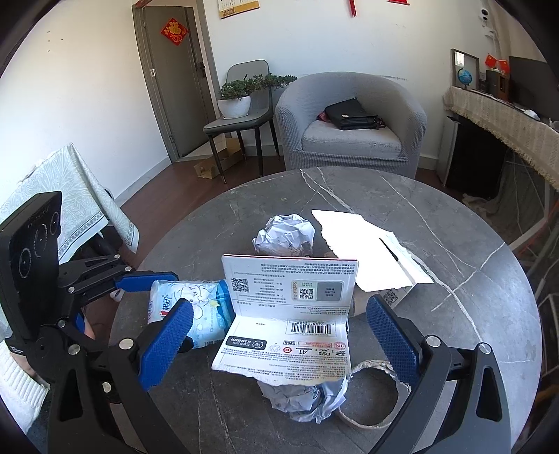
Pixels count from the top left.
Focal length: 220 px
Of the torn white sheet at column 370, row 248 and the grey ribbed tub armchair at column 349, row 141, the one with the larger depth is the grey ribbed tub armchair.
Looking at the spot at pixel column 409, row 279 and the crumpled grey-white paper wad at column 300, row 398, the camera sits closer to the crumpled grey-white paper wad at column 300, row 398.
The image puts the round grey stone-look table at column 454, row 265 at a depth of 6.5 in.
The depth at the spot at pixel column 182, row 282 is 6.4 in.
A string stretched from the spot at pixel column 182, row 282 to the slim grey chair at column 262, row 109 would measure 56.7 in.
